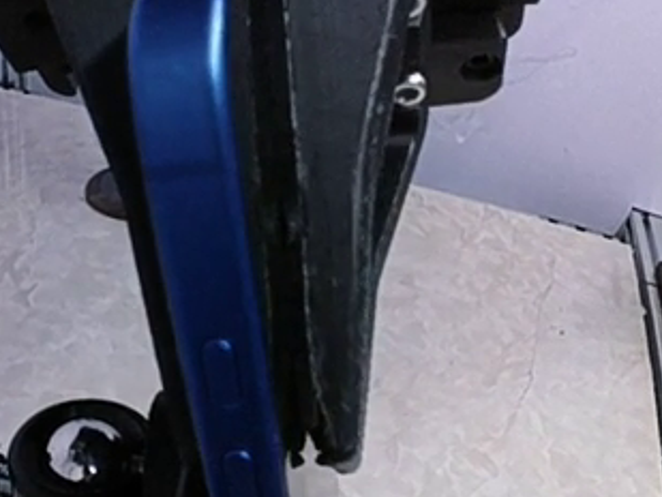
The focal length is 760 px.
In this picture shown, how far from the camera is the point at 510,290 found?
0.59 m

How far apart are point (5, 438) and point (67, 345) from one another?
3.42 inches

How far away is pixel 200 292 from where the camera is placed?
0.06m

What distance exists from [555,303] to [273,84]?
54.4 cm

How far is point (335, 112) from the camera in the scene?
83 millimetres

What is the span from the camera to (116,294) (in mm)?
508

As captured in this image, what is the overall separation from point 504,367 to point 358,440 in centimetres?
44.3

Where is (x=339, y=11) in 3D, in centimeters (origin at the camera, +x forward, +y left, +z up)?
(8.4, -0.1, 2.7)

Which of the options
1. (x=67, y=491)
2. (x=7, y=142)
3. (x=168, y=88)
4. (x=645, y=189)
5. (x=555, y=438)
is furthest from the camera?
(x=645, y=189)

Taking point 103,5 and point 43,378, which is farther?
point 43,378

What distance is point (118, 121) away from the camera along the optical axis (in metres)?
0.09

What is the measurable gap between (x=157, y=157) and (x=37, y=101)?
78.9 cm

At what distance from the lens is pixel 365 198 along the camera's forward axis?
0.274 feet

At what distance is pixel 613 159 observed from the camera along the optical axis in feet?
2.45

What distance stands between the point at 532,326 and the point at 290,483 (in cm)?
50.8

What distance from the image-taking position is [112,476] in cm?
11.1

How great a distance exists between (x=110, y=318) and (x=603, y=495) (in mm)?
333

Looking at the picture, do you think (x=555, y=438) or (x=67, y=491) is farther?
(x=555, y=438)

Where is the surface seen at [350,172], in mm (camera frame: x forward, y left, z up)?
(82, -2, 8)

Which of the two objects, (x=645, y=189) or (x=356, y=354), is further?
(x=645, y=189)

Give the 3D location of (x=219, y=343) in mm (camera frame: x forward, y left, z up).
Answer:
(64, 10, -8)

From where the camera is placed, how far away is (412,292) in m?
0.57

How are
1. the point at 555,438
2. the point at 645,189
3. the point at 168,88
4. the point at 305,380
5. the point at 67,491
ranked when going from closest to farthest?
the point at 168,88 → the point at 305,380 → the point at 67,491 → the point at 555,438 → the point at 645,189
